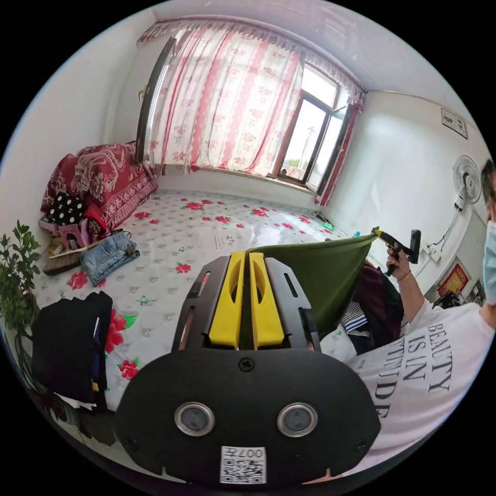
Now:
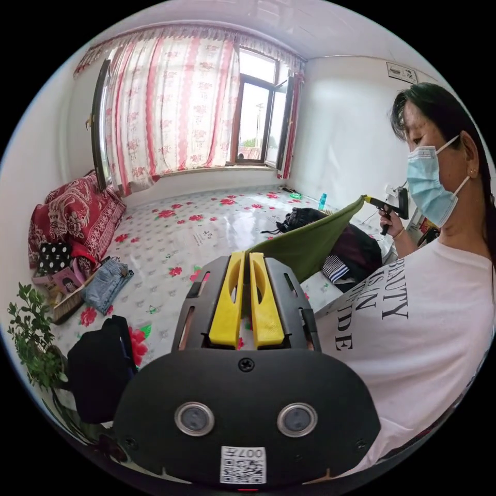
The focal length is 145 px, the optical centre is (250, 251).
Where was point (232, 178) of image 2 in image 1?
[269, 191]
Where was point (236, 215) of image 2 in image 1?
[264, 229]
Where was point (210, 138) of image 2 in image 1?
[258, 145]
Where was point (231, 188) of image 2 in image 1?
[266, 200]
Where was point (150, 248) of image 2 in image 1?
[166, 235]
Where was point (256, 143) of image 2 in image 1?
[299, 165]
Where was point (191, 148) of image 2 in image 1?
[237, 149]
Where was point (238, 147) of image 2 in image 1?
[283, 162]
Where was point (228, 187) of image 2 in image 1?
[263, 198]
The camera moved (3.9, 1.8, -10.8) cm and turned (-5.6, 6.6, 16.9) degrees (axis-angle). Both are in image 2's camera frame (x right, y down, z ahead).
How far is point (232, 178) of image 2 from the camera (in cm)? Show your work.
In image 1: (269, 191)
Lens distortion: too large to triangulate
Estimated depth ≈ 208.6 cm
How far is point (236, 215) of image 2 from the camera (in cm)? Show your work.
In image 1: (264, 229)
Lens distortion: small
Without the rotation = (264, 229) rotated by (5.6, -6.6, -16.9) degrees = (238, 214)
Parallax in x = 238 - 236 = 2 px, too small to triangulate
Estimated depth ≈ 156.4 cm
